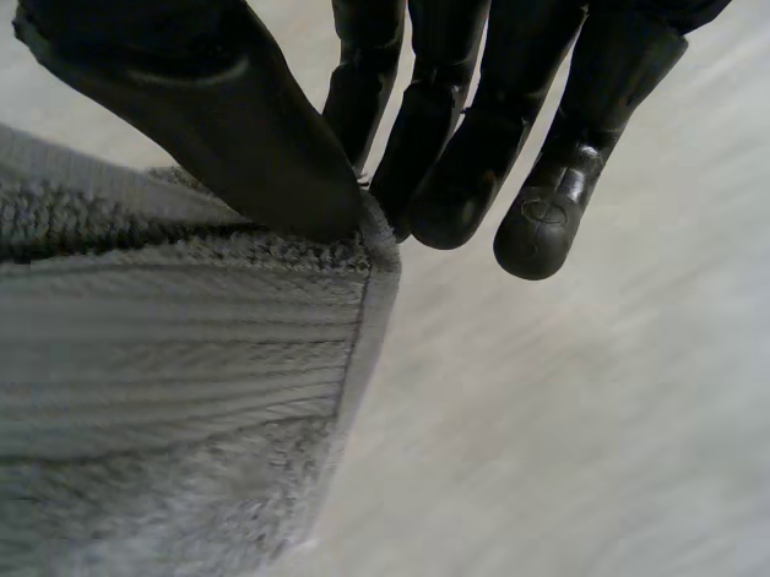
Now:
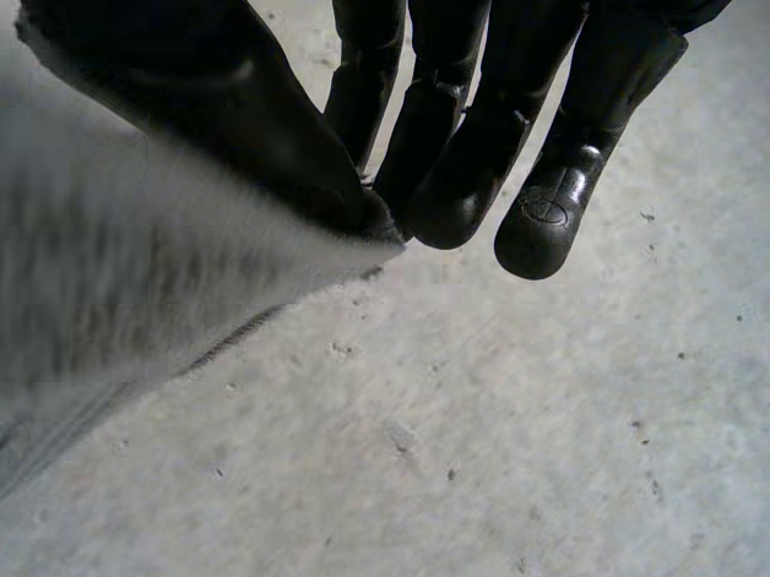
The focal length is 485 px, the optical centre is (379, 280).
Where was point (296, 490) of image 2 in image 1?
[501, 397]
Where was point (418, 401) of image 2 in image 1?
[622, 314]
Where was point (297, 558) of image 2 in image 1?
[506, 458]
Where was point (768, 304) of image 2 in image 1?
out of view
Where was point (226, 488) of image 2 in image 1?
[436, 392]
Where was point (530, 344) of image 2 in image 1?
[752, 254]
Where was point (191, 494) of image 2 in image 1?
[406, 396]
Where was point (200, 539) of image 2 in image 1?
[417, 435]
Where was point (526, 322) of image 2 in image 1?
[747, 229]
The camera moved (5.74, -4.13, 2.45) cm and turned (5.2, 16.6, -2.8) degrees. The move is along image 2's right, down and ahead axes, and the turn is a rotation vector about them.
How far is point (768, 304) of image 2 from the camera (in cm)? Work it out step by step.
Same point in image 1: out of view, so can't triangulate
Estimated depth: about 73.6 cm
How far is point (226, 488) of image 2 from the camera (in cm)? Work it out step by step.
Same point in image 1: (436, 392)
Lens distortion: small
Without the rotation = (436, 392) rotated by (-5.2, -16.6, 2.8) degrees = (287, 440)
Parallax in x = 287 - 226 = 61 px
Pixels from centre = 287 - 379 = -92 px
Depth = (focal length * move right - pixels from centre * move ahead) / parallax = (485 * 5.74 - (-92) * 2.45) / 61 = (2783.9 - (-225.4)) / 61 = 3009.3 / 61 = 49.3 cm
